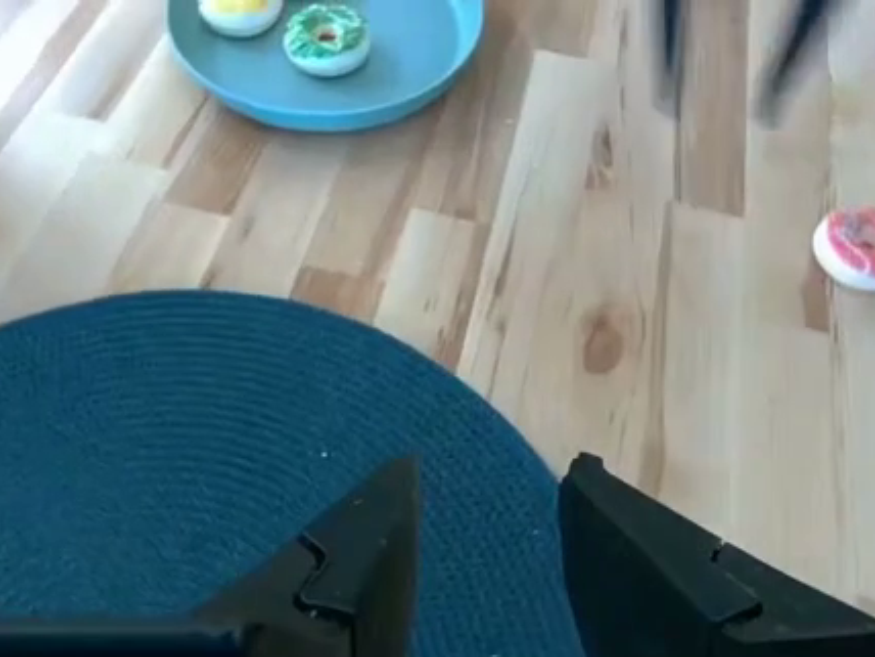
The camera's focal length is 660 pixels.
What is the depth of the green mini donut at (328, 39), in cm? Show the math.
True size ≈ 5.1 cm
Opposite edges: (283, 40), (369, 40)
Size in the image = 369 − 283 = 86 px
Depth = focal length × true size / size in the image = 660 × 5.1 / 86 = 39.1 cm
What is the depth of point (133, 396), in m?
0.296
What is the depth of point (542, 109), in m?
0.398
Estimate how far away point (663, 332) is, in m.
0.329
